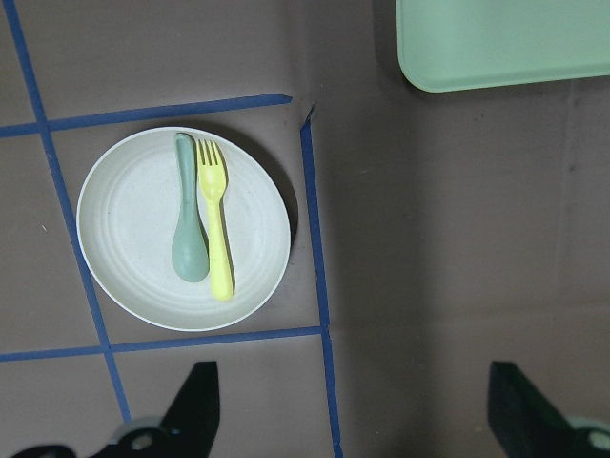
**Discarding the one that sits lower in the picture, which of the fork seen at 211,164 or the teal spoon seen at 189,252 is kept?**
The fork.

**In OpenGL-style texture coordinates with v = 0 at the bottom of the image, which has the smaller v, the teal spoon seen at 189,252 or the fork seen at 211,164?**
The teal spoon.

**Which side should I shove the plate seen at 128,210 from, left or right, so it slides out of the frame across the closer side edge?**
Right.

